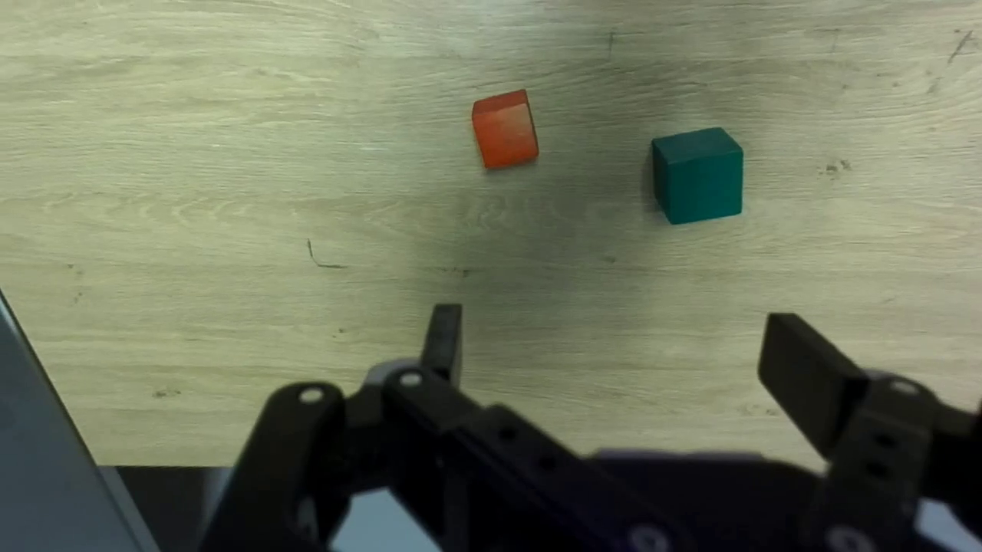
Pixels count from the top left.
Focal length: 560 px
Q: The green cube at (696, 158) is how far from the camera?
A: 0.374 m
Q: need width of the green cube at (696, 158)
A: 0.059 m
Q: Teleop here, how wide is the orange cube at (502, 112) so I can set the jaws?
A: 0.040 m
